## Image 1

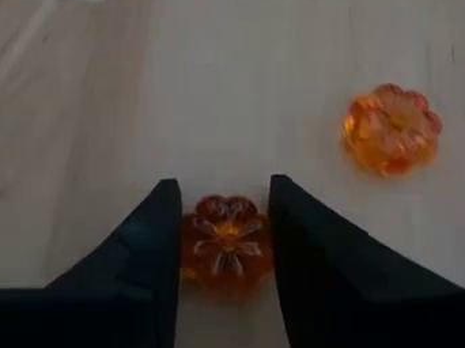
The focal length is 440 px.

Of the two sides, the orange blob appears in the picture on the right.
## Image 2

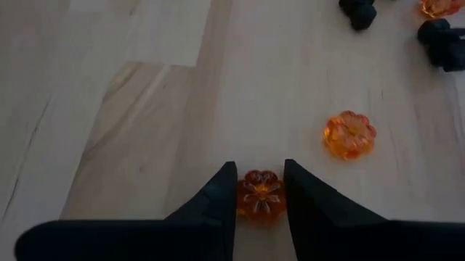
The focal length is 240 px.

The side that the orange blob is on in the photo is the right.
